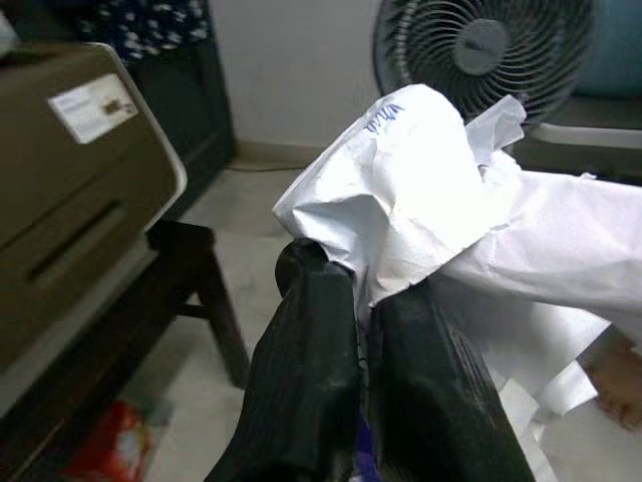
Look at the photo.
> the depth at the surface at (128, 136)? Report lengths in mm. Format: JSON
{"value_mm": 476}
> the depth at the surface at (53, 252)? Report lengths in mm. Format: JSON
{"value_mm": 384}
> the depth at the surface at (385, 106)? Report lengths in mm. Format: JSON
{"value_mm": 92}
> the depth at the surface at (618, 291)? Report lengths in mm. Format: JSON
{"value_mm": 67}
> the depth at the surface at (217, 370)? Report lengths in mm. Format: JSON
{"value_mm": 927}
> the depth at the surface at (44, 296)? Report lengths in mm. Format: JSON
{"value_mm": 374}
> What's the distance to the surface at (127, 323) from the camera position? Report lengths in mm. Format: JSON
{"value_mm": 506}
